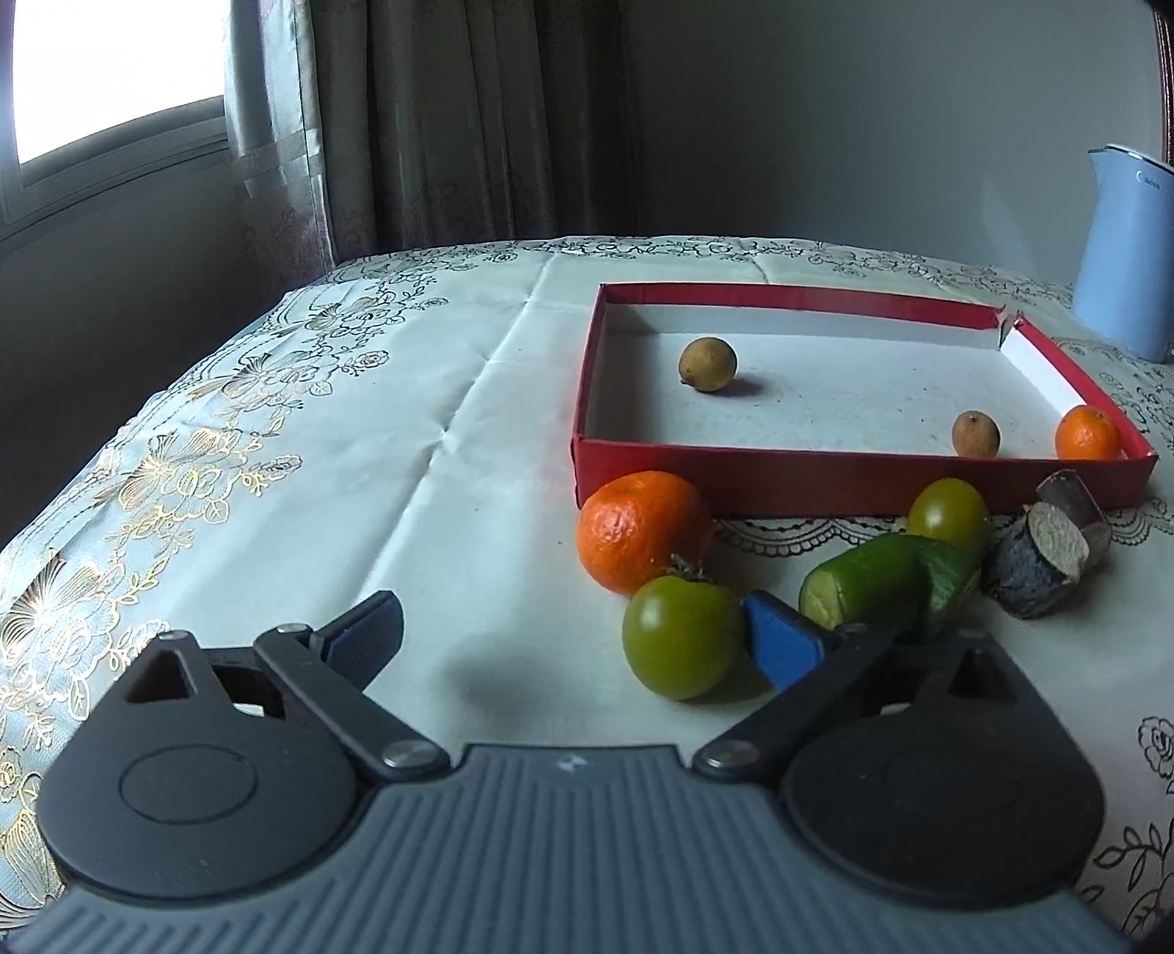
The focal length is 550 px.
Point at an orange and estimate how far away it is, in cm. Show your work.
Location: (650, 518)
Endpoints: (579, 557), (704, 500)
Apparent size = sqrt((704 - 579)^2 + (557 - 500)^2) = 137 px
Physical size ≈ 4.3 cm
Distance = focal length * physical size / apparent size = 550 * 4.3 / 137 = 17.3 cm
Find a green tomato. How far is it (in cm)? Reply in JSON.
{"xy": [682, 627], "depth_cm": 13.5}
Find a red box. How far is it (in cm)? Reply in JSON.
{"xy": [813, 432], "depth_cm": 24.8}
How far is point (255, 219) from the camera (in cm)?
61.9
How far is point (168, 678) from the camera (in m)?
0.075
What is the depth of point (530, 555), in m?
0.196
